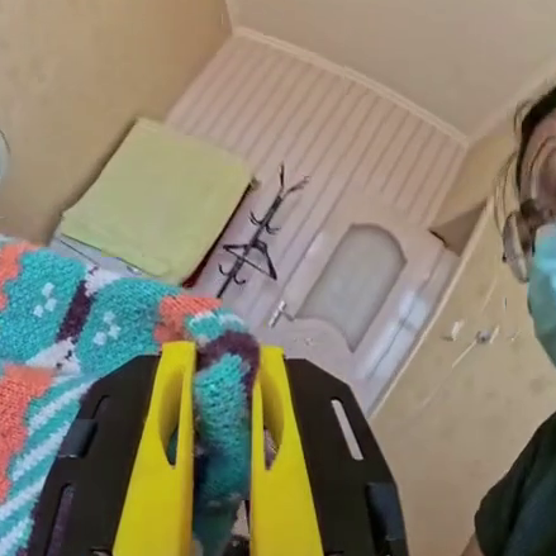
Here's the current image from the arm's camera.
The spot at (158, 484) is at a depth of 65mm.
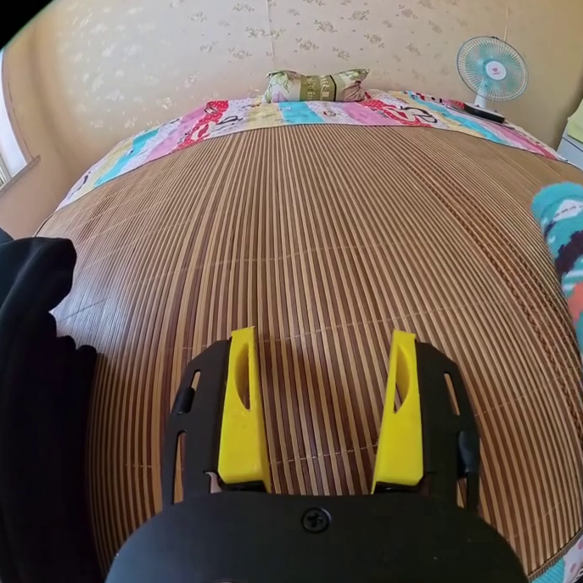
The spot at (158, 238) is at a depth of 298mm.
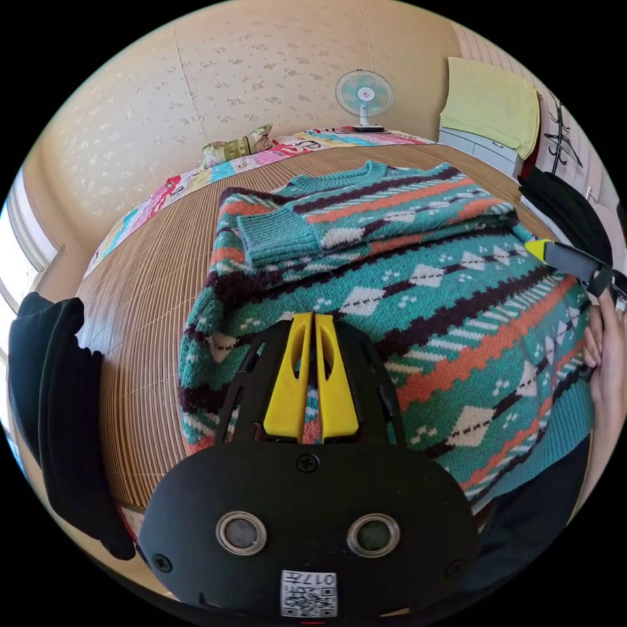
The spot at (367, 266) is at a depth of 192mm.
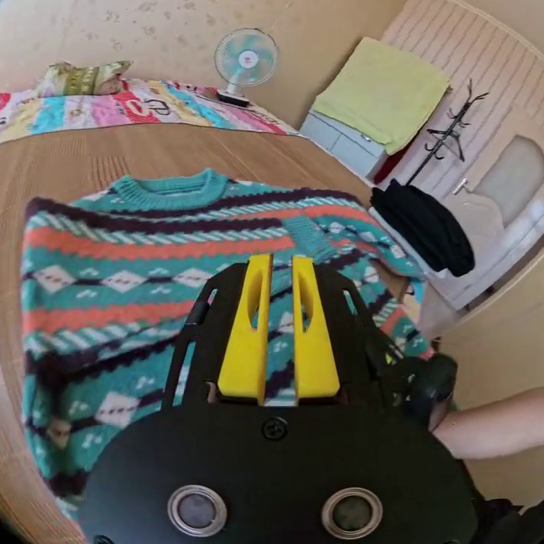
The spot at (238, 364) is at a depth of 71mm.
